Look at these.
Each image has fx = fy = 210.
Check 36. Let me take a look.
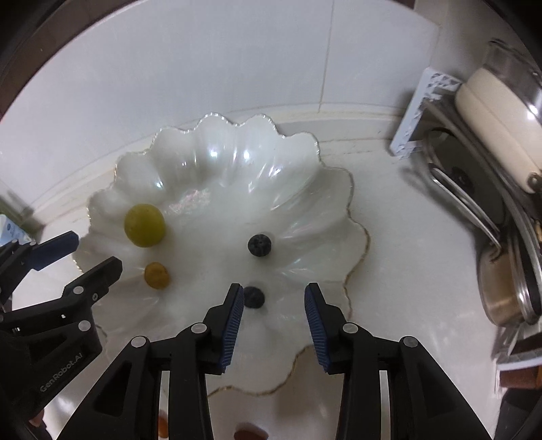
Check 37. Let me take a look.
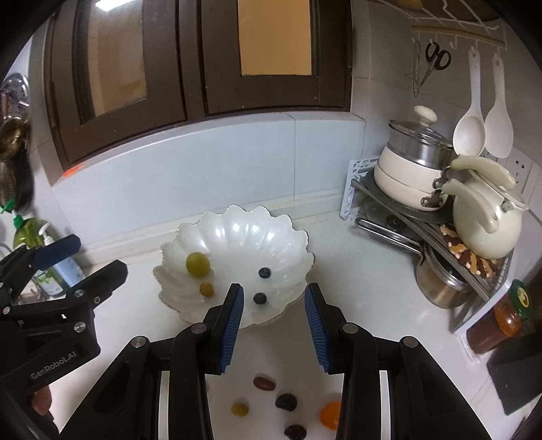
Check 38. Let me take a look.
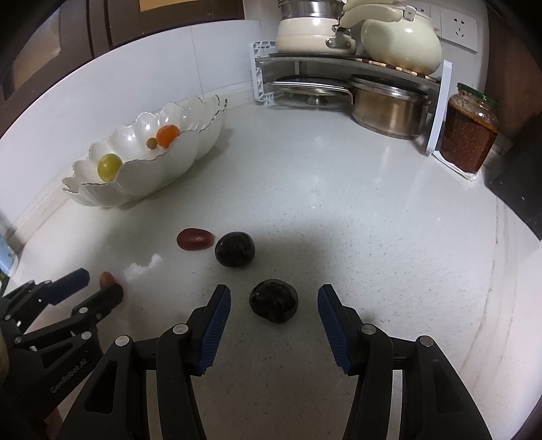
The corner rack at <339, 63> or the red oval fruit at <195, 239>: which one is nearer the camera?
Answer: red oval fruit
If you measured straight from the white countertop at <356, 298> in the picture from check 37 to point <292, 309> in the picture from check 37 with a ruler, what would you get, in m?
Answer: 0.119
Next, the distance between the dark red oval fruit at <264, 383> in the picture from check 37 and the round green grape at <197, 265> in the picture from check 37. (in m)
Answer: 0.235
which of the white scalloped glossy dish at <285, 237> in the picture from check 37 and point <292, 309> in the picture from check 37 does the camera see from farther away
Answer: white scalloped glossy dish at <285, 237> in the picture from check 37
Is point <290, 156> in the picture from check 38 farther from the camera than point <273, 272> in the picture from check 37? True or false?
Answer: False.
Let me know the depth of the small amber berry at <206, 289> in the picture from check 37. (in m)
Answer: 0.339
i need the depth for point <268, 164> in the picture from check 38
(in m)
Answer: 0.249
